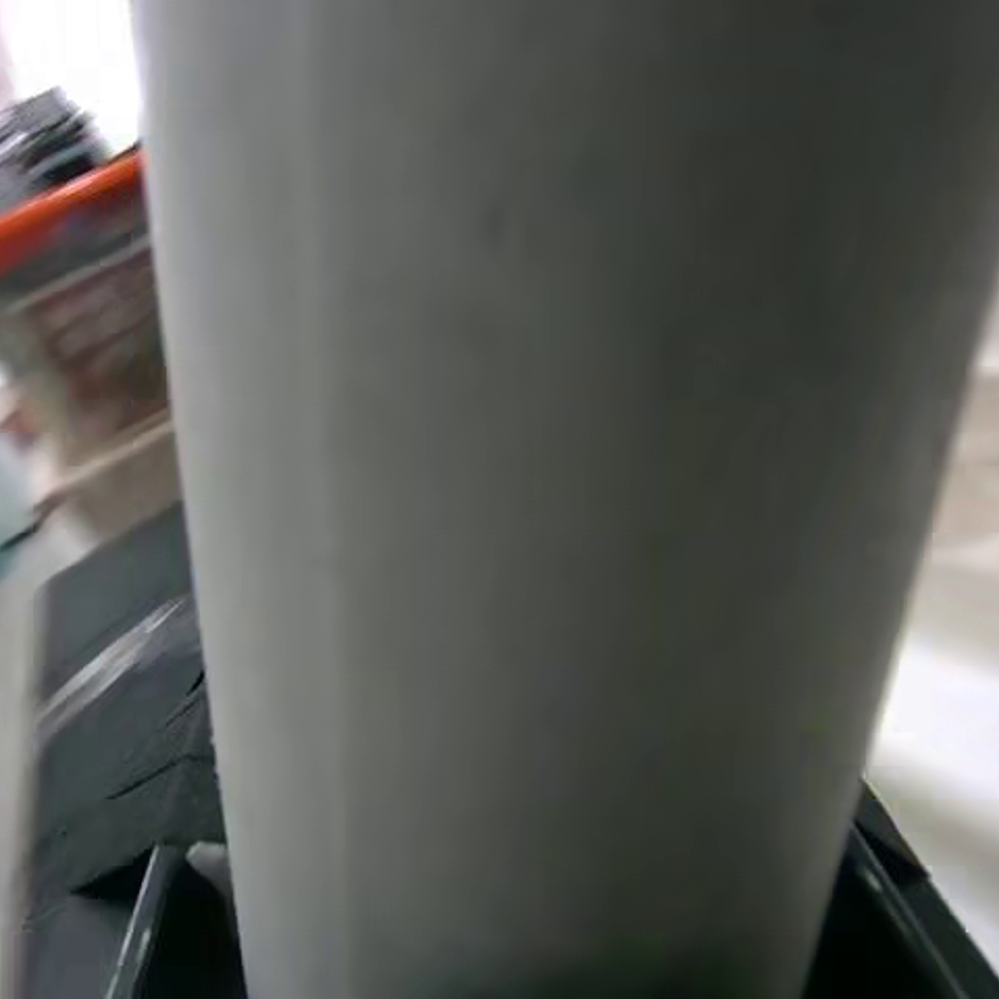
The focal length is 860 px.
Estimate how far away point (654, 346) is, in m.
0.042
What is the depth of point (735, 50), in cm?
3.8
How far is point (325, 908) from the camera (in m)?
0.062
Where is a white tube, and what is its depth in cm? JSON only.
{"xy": [573, 311], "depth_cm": 4.2}
